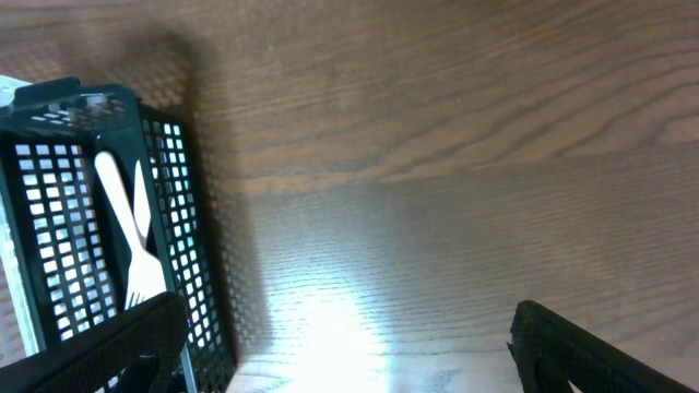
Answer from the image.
[INFO] axial distance tip to the black basket at (67, 120): 21.8 cm
[INFO] wrist-cam vertical offset from the gripper's centerline to the black basket at (67, 120): 0.6 cm up
[INFO] forward reach from the gripper tips to the white fork handle at (105, 164): 24.7 cm
[INFO] the white utensil at (146, 278) left/right of gripper: Left
[INFO] lateral move to align with the white fork handle at (105, 164): 23.4 cm left
